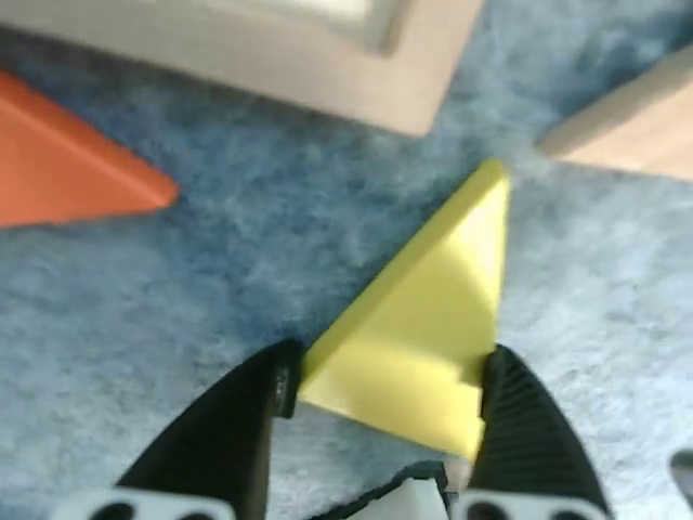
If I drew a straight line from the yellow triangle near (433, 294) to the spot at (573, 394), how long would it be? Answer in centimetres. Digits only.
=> 6.8
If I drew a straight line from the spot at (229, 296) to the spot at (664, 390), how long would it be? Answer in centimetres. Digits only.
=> 12.7
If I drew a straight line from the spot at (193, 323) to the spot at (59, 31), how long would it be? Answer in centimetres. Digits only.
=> 6.3
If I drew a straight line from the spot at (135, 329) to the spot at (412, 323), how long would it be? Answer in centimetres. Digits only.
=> 6.1
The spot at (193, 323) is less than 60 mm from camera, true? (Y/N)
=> N
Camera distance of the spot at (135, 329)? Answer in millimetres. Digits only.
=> 108
